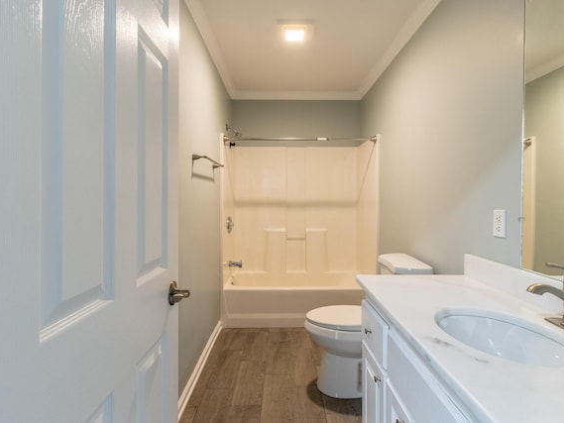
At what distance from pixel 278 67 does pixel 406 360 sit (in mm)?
2661

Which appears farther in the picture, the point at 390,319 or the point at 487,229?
the point at 487,229

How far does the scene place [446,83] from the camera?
168 cm

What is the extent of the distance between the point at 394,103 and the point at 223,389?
2432mm

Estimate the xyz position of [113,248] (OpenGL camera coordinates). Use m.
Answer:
(-0.34, -0.07, -0.64)

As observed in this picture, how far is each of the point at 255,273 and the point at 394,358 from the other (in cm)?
270

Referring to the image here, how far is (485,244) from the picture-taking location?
137 cm

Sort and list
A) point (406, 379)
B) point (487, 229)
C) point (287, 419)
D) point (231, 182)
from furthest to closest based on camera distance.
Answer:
point (231, 182), point (287, 419), point (487, 229), point (406, 379)

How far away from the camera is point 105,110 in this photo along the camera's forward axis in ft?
2.02

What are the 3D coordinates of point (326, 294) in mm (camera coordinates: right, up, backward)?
(418, -776, -2886)

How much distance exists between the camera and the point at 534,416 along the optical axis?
50 centimetres

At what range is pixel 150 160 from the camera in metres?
0.82

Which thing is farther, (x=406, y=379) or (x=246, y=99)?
(x=246, y=99)

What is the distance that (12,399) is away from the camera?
1.34 ft

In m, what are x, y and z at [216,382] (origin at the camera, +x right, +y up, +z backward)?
(-0.43, -1.12, -2.04)

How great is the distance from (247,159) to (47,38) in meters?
3.14

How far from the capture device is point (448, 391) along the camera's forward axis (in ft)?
2.16

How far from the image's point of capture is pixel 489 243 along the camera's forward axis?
134 centimetres

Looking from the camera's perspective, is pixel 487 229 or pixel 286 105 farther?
pixel 286 105

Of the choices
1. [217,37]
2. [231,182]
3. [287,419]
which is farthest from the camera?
[231,182]

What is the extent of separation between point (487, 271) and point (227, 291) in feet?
7.13

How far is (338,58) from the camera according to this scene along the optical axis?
266cm

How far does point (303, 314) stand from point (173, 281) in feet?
7.10
